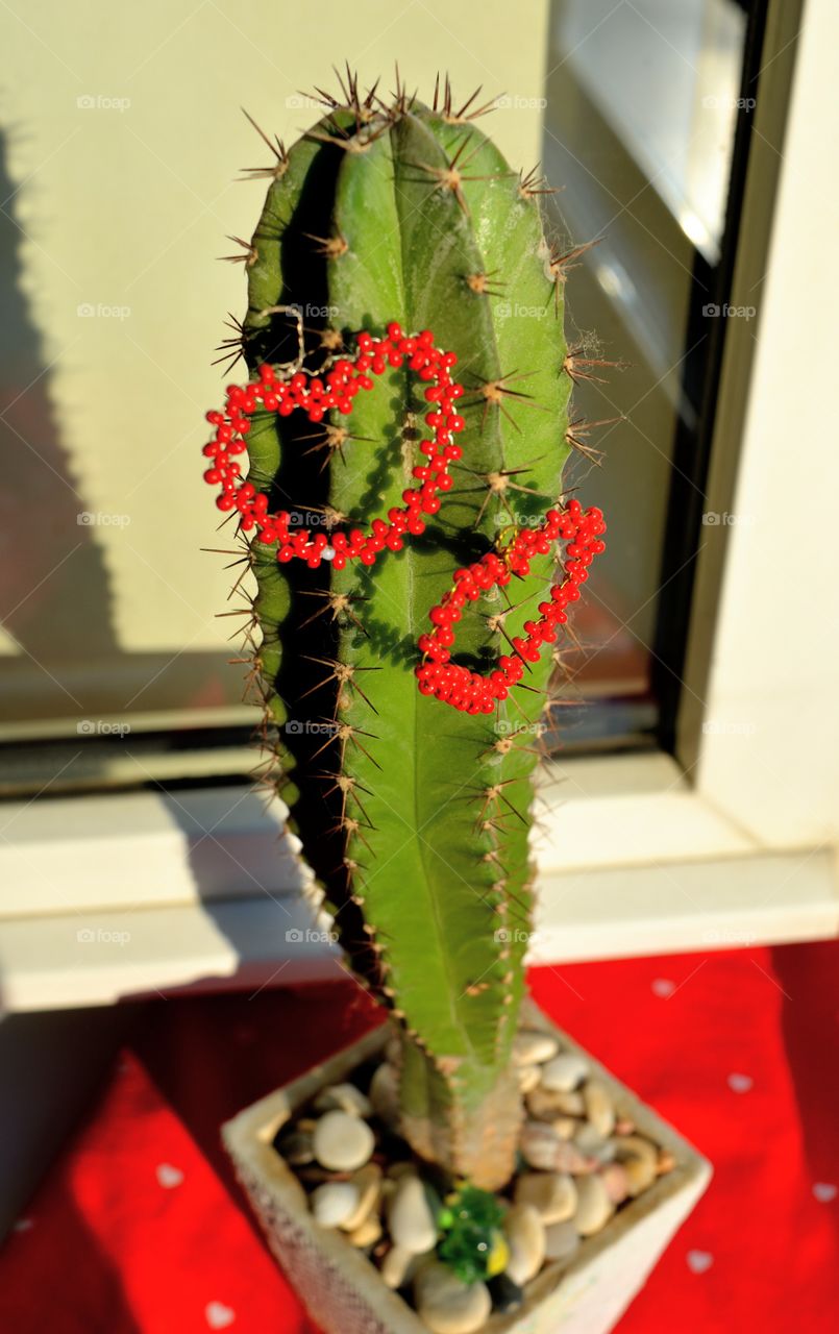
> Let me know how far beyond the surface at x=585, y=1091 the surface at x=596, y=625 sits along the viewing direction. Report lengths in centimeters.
10.2 cm
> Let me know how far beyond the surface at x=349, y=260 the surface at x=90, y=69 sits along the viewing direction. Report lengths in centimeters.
14.9 cm
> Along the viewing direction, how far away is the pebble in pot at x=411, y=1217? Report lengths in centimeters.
37.4 cm
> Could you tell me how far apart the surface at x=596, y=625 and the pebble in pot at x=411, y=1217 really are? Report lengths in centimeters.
24.1 cm
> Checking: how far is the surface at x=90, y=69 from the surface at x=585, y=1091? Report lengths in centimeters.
35.2 cm
